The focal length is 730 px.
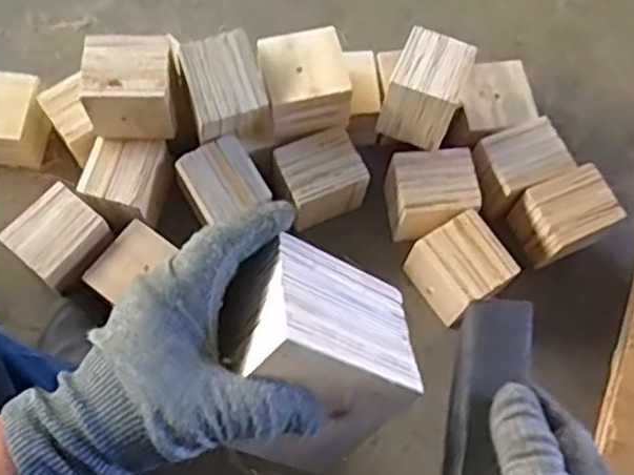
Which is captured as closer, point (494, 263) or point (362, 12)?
point (494, 263)

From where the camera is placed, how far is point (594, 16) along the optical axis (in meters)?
1.071

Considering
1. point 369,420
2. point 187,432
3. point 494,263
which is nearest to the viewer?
point 187,432

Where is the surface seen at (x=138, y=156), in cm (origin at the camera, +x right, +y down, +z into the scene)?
(-20.7, -9.4, 83.8)

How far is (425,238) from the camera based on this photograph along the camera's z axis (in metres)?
0.819

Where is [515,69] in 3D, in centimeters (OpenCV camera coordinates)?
(25.2, -21.3, 92.6)

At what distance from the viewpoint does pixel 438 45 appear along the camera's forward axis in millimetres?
829

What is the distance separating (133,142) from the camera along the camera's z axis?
0.844m

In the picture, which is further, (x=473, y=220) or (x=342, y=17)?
(x=342, y=17)

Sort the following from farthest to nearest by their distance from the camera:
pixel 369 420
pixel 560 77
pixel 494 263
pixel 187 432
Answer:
pixel 560 77, pixel 494 263, pixel 369 420, pixel 187 432

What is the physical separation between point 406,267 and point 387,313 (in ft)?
1.538

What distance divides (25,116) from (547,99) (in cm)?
68.4

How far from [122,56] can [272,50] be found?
0.169 metres

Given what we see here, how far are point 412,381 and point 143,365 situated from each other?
0.139 m

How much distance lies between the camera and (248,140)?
865 millimetres

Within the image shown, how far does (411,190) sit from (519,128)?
16.1 cm

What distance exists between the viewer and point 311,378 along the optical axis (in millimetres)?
363

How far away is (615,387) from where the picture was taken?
70.4cm

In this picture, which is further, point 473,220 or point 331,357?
point 473,220

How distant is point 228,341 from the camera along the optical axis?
37.6 centimetres

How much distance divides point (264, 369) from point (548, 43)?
85.3 centimetres

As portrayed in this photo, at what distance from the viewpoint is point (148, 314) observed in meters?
0.351

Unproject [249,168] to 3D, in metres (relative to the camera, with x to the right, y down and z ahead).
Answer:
(-0.078, -0.080, 0.843)
